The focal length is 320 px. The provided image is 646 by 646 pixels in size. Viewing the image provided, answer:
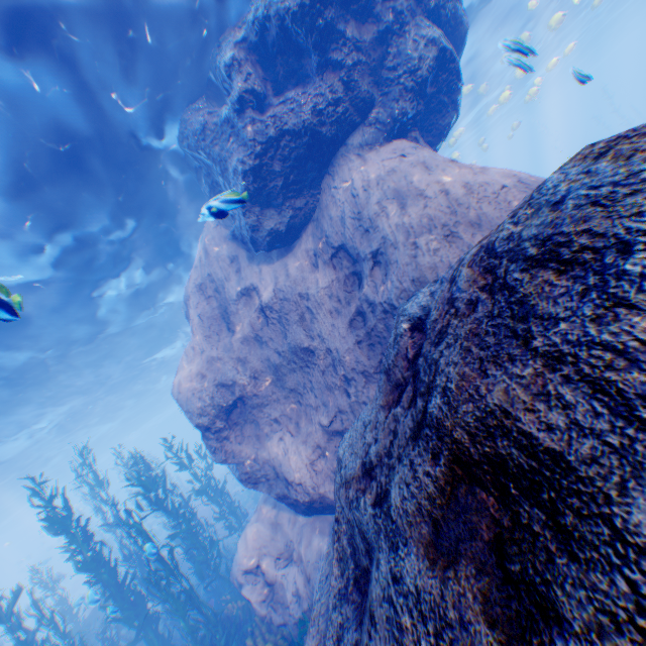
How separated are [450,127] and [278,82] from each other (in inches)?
170

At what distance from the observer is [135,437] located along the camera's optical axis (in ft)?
200

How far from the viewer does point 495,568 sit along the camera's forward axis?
1.29 meters

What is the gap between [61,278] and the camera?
35.5ft

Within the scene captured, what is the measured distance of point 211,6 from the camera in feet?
22.7

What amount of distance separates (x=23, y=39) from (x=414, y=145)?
281 inches

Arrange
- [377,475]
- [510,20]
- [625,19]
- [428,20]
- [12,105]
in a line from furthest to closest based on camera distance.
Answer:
[625,19] → [510,20] → [428,20] → [12,105] → [377,475]

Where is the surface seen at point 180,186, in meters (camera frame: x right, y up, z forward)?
(-4.85, 4.65, 10.98)

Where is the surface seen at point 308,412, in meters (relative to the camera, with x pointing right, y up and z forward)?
(-0.35, -2.15, 7.78)

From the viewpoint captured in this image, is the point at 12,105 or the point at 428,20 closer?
the point at 12,105

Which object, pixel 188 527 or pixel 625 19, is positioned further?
pixel 625 19

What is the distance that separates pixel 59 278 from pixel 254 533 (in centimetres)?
1015

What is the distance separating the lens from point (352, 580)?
9.01 ft

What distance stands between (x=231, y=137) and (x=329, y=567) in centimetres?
852

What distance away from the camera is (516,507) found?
1.27 meters

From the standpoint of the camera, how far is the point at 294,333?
25.5 feet

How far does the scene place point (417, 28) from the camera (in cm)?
661

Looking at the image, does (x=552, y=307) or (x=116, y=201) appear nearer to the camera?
(x=552, y=307)

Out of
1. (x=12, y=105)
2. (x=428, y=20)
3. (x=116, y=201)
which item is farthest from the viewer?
(x=116, y=201)

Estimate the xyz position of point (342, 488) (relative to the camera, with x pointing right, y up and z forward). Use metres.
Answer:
(0.20, -1.68, 3.29)

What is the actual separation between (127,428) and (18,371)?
37.4m

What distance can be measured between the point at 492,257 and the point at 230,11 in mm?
8945

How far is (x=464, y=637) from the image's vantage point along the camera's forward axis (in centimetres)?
127
